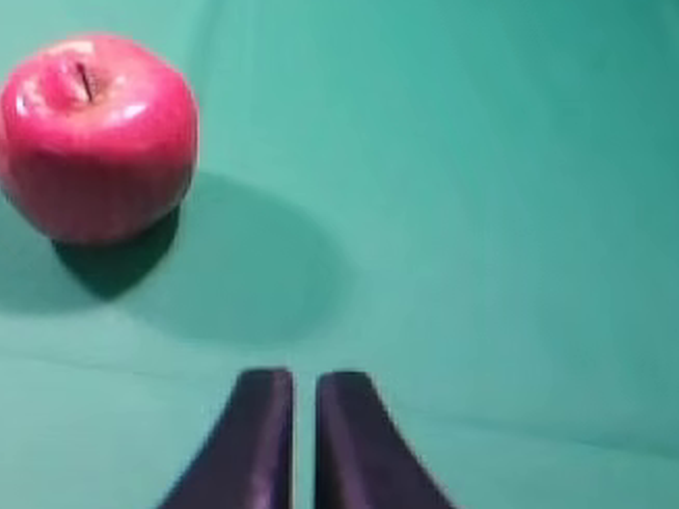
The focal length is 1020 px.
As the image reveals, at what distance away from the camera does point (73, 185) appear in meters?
0.358

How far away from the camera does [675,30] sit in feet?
1.720

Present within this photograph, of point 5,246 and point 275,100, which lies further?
point 275,100

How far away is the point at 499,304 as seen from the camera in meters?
0.402

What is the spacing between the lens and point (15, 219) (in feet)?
1.359

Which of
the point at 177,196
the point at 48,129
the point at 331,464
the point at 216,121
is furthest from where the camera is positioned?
the point at 216,121

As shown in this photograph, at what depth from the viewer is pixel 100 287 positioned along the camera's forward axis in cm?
39.4

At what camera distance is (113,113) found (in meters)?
0.360

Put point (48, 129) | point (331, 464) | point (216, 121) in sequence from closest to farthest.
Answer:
1. point (331, 464)
2. point (48, 129)
3. point (216, 121)

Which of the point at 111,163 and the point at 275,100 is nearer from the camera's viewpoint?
the point at 111,163

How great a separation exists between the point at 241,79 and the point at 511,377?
0.193 metres

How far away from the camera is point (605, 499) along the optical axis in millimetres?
354

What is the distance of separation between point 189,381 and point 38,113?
0.360ft

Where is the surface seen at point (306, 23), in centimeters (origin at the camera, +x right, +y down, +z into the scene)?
(-1.7, -11.7, 51.1)

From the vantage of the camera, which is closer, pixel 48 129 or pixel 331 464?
pixel 331 464

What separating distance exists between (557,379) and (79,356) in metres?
0.173

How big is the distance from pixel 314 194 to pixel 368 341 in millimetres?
77

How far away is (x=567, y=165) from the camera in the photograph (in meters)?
0.454

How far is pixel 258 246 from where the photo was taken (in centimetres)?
41.3

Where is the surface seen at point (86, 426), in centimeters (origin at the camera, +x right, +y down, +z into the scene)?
(-8.7, 5.9, 35.7)

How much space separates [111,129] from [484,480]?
0.175m

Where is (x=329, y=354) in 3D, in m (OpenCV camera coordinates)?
(-0.004, 0.036, 0.382)

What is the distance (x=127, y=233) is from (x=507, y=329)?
0.148 m
